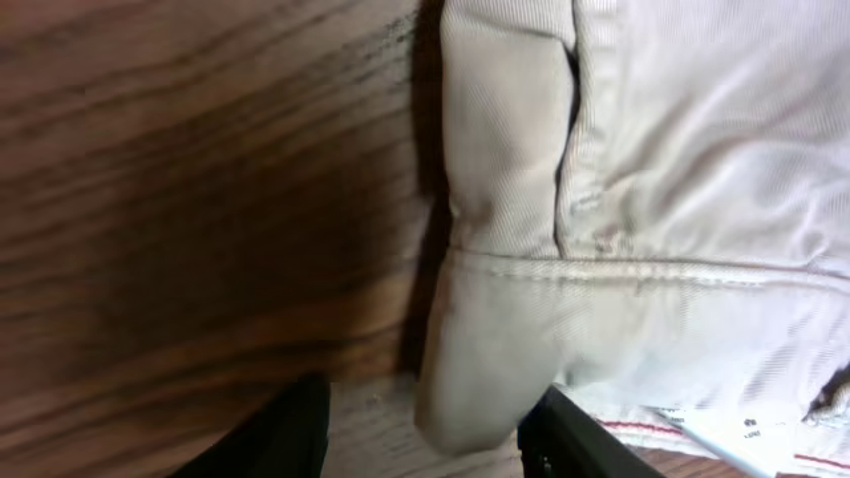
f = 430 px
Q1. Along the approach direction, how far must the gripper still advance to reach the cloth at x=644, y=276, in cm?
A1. ~1.0 centimetres

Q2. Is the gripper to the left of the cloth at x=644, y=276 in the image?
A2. Yes

